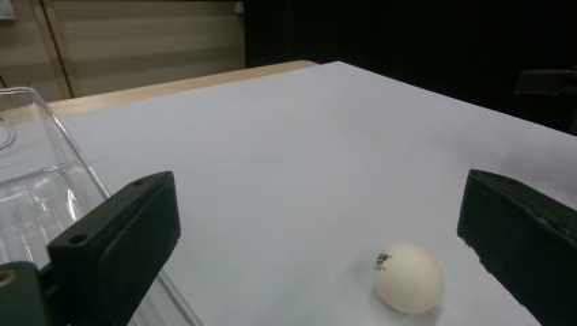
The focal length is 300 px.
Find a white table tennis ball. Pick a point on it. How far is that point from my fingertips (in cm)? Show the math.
Where the fingertips would meet: pixel (313, 182), depth ≈ 11.4 cm
White table tennis ball: pixel (410, 279), depth ≈ 16.6 cm
Ahead = object depth - fingertip depth = 16.6 - 11.4 = 5.2 cm
Right of the fingertips ≈ 5.9 cm
Down from the fingertips ≈ 5.8 cm
Distance = √(ahead² + right² + down²) = √(5.2² + 5.9² + 5.8²) = 9.8 cm
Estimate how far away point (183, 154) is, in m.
0.304
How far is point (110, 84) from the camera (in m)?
1.416
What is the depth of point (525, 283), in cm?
6.1
